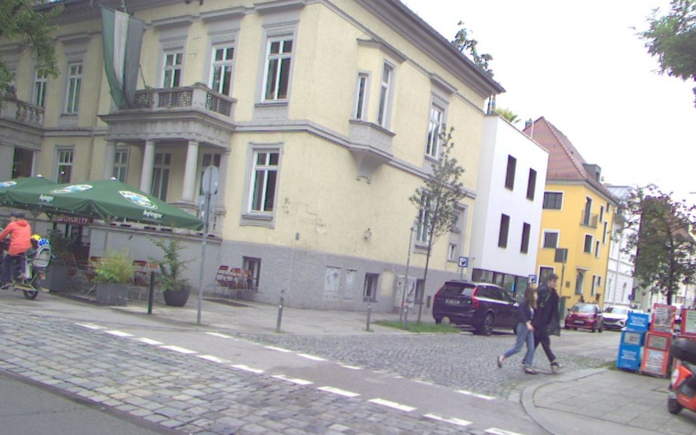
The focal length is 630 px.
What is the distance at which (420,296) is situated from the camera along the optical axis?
27.5 meters

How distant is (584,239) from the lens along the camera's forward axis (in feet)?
151

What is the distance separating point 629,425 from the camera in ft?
23.9

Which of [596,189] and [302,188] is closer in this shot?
[302,188]

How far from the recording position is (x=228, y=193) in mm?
22644

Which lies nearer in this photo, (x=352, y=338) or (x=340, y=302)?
(x=352, y=338)

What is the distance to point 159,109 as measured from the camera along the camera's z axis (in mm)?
22955

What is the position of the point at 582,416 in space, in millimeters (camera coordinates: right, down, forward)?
(2953, 2397, 7533)

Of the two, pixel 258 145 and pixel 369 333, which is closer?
pixel 369 333

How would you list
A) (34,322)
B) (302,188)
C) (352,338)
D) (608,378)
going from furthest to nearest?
1. (302,188)
2. (352,338)
3. (608,378)
4. (34,322)

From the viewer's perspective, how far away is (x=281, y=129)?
70.2 feet

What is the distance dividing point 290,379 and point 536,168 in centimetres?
3247

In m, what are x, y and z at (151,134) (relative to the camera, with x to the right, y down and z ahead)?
(-6.72, -2.69, 22.88)

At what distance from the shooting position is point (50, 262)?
13.2 meters

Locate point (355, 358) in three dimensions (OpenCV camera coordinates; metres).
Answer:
(0.15, 2.33, 10.74)

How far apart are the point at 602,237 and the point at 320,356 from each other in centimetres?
4641

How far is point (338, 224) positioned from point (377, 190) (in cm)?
268

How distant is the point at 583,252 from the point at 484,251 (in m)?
17.3

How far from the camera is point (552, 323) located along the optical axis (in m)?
12.9

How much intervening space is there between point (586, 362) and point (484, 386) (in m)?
7.04

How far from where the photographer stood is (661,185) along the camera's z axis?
16.5 m

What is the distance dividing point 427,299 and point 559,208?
23.3 metres

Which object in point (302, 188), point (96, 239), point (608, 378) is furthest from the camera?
point (96, 239)
